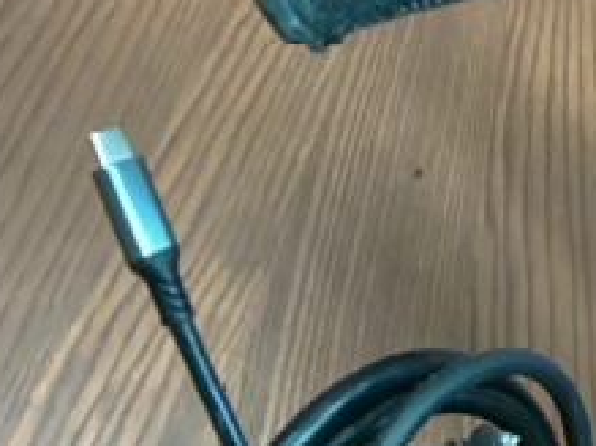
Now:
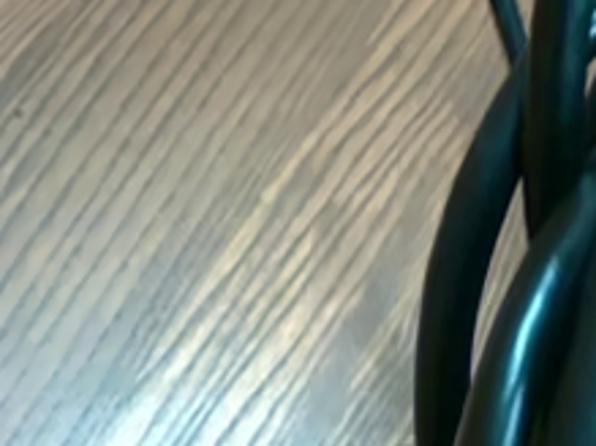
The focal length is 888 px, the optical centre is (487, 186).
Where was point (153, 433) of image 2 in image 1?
out of view
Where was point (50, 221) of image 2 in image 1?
out of view
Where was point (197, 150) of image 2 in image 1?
out of view
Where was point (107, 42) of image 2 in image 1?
out of view
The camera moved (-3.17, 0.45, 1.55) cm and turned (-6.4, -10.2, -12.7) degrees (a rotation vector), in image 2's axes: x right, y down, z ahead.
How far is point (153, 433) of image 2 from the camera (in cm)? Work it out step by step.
Match in image 1: out of view, so can't triangulate
Estimated depth ≈ 29.9 cm
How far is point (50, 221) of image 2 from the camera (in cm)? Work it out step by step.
Match in image 1: out of view, so can't triangulate
Estimated depth ≈ 32.9 cm
